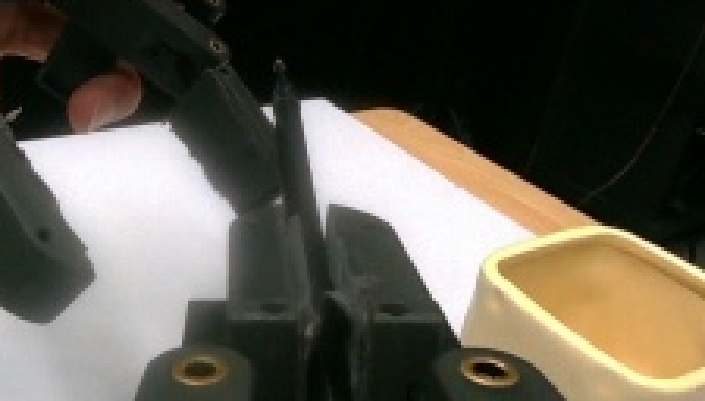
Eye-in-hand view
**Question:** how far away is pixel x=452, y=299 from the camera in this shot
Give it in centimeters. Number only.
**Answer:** 43.5

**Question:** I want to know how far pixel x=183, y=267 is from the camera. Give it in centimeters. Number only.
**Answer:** 42.1

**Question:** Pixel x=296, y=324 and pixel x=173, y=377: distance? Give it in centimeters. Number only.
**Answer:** 1.6

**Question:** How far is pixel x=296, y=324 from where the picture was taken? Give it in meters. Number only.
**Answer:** 0.078

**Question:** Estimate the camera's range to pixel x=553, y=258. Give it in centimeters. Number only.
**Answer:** 29.2

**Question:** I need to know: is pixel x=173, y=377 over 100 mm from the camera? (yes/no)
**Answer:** no

